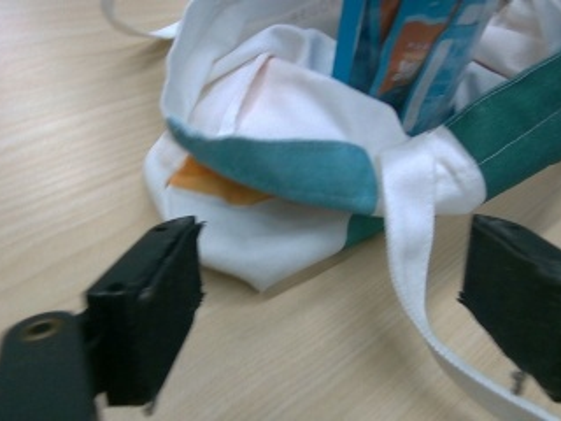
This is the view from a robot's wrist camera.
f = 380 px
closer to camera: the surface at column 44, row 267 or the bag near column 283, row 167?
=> bag near column 283, row 167
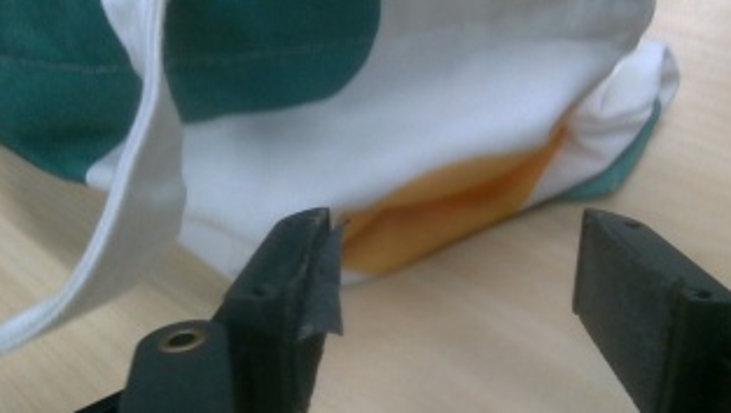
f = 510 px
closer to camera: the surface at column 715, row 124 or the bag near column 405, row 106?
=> bag near column 405, row 106
